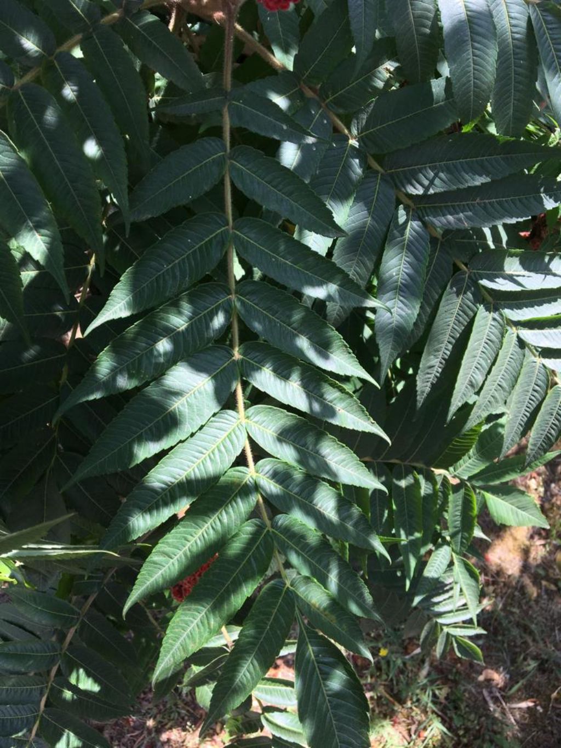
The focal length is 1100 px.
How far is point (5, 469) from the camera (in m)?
0.725
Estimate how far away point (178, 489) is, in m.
0.596
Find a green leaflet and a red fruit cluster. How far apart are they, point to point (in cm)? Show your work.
Green leaflet: at (56, 161), depth ≈ 61.5 cm
Red fruit cluster: at (190, 581), depth ≈ 78.4 cm
Offset in the image plane ≈ 27.5 cm
Depth offset = 78.4 − 61.5 = 16.9 cm
Straight-line distance = √(offset in the image plane² + depth offset²) = √(27.5² + 16.9²) = 32.3 cm
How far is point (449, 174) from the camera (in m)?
0.687
